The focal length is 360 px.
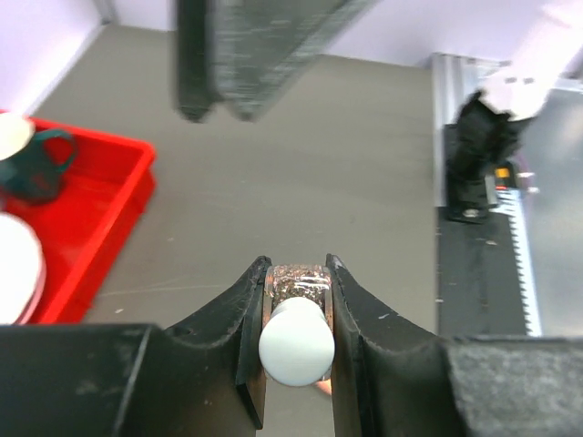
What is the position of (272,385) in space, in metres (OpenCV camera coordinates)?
(-0.027, 0.193, 0.411)

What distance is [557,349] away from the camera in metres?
0.03

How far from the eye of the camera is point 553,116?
2.152ft

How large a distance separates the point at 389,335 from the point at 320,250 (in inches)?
16.92

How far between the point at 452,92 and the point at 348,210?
1.161 feet

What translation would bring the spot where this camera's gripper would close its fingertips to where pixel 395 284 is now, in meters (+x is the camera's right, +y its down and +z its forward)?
(0.133, 0.069, 0.330)

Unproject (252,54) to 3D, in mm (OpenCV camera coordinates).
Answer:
(-10, -40, 85)

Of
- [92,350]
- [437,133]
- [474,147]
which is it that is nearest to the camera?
[92,350]

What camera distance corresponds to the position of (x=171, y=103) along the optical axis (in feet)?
2.11

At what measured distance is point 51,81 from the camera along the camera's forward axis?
667 millimetres

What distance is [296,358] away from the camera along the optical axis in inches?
3.04

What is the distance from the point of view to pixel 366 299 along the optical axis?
100 millimetres

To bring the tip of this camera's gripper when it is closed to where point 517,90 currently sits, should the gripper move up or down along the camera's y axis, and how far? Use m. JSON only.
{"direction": "up", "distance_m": 0.171}

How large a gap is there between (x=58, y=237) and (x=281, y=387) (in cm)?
37.0

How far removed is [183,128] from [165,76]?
0.15m

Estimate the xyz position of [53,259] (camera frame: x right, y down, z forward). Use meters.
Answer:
(-0.330, 0.056, 0.478)

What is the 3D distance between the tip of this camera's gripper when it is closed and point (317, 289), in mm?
44

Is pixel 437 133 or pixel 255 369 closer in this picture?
pixel 255 369

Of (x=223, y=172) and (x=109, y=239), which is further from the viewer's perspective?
(x=223, y=172)

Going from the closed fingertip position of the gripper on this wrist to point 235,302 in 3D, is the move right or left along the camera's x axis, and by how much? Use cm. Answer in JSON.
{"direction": "left", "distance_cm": 1.7}

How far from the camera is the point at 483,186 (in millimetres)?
552

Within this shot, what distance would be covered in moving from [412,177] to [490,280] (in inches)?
7.59

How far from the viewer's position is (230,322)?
0.268 ft

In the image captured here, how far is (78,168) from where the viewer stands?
0.54 metres

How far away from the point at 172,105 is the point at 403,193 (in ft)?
1.42

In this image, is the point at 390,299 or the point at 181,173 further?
the point at 181,173

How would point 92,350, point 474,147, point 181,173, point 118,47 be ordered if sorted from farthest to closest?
point 118,47, point 181,173, point 474,147, point 92,350
